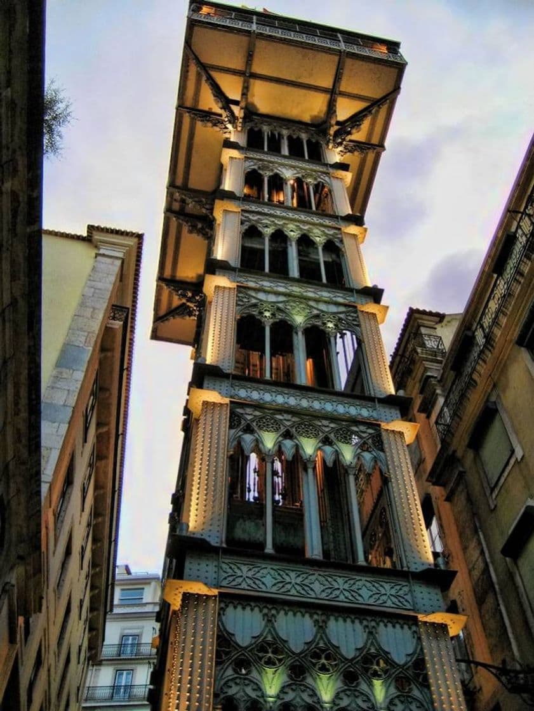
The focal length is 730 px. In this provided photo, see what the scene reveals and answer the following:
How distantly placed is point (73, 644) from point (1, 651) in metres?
13.2

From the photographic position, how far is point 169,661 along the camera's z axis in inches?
461

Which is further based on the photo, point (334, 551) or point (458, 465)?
point (458, 465)

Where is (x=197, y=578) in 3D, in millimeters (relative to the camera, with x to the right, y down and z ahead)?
(-1144, 3654, 11906)

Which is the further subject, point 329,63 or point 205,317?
point 329,63

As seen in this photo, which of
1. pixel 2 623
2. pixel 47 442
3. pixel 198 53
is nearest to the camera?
pixel 2 623

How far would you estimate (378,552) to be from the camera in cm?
1725

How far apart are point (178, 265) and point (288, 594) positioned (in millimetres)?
20726

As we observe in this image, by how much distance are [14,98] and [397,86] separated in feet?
80.6

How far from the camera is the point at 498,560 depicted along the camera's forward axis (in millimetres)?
16609

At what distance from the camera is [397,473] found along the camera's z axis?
48.5 feet

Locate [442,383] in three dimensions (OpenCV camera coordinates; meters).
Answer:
(5.34, 0.84, 22.06)

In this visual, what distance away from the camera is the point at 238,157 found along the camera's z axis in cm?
2566

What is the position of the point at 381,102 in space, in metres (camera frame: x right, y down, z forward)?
(4.76, -10.49, 30.14)

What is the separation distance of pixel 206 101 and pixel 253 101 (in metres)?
1.93

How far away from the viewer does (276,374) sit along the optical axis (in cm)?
1967

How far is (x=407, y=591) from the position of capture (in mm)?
12633

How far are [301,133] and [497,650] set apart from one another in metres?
20.7

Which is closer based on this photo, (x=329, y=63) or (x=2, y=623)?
(x=2, y=623)

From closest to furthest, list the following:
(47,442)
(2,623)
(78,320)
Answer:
1. (2,623)
2. (47,442)
3. (78,320)

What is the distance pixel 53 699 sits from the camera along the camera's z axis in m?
20.3

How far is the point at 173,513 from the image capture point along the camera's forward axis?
56.4 ft

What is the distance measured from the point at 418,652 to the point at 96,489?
53.2 ft
